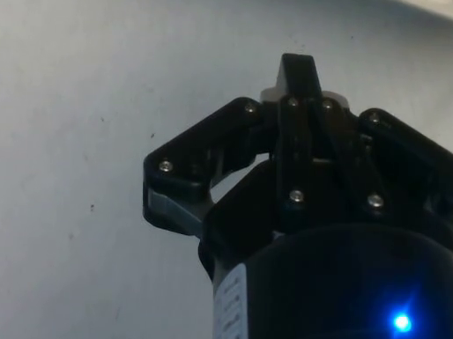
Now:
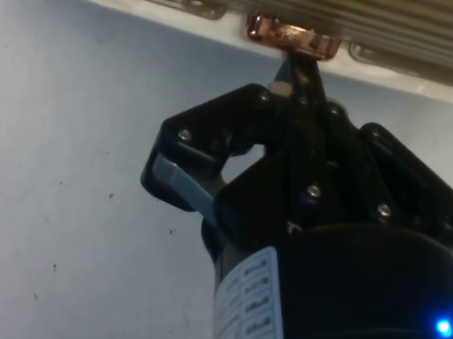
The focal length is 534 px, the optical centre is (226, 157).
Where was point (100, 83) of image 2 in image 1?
[148, 14]
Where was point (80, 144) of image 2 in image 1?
[124, 80]
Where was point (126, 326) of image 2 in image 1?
[161, 271]
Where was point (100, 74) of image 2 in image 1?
[150, 4]
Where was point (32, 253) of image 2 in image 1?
[70, 191]
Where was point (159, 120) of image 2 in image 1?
[207, 57]
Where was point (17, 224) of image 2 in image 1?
[56, 160]
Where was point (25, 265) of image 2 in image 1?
[62, 203]
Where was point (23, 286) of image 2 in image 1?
[59, 224]
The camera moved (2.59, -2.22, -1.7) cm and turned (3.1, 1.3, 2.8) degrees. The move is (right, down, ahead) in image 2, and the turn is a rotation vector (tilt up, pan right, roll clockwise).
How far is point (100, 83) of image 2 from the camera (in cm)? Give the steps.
Same point in image 1: (148, 14)
Lens distortion: small
Corrected for the turn = (148, 14) rotated by (-3.1, -1.3, -2.8) degrees = (131, 48)
Disparity in y = 48 - 83 = -35 px
Pixels from centre = 48 - 157 = -109 px
Depth = (focal length * move down - pixels from centre * move ahead) / disparity = (534 * (-2.22) - (-109) * (-1.7)) / (-35) = (-1185.48 - 185.3) / (-35) = -1370.78 / (-35) = 39.2 cm
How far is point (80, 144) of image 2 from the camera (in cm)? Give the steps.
Same point in image 1: (124, 80)
Lens distortion: small
Corrected for the turn = (124, 80) rotated by (-3.1, -1.3, -2.8) degrees = (109, 114)
Disparity in y = 114 - 144 = -30 px
Pixels from centre = 114 - 157 = -43 px
Depth = (focal length * move down - pixels from centre * move ahead) / disparity = (534 * (-2.22) - (-43) * (-1.7)) / (-30) = (-1185.48 - 73.1) / (-30) = -1258.58 / (-30) = 42.0 cm
